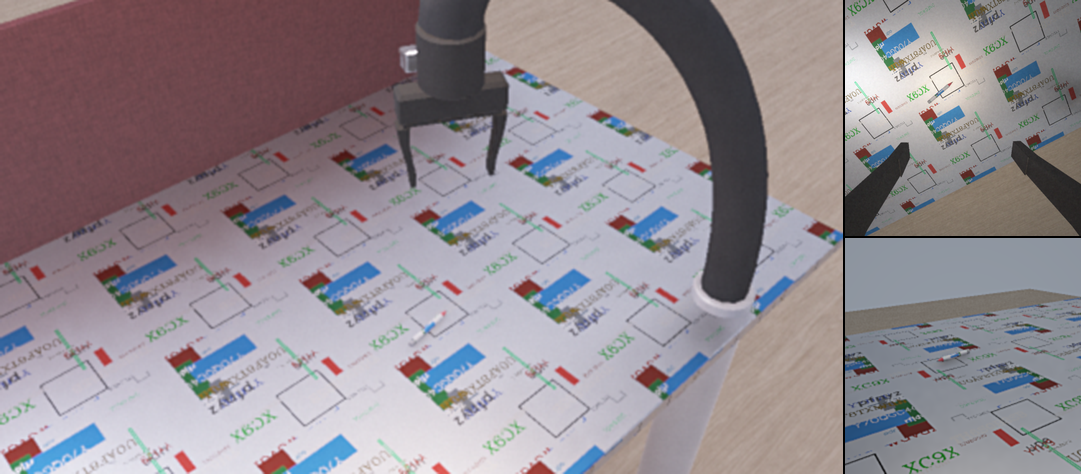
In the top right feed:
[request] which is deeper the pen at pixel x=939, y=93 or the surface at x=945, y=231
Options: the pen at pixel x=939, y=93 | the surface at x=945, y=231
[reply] the surface at x=945, y=231
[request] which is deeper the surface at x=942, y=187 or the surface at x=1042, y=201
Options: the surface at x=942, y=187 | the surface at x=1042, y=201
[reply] the surface at x=1042, y=201
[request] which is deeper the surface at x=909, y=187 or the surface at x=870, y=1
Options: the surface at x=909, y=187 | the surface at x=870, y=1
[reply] the surface at x=909, y=187
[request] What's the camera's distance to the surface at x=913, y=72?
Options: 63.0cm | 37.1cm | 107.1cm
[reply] 37.1cm
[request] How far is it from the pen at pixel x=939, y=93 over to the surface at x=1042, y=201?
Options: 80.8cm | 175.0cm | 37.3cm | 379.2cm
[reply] 175.0cm
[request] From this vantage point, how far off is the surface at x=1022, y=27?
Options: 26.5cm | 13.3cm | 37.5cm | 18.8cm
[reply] 37.5cm
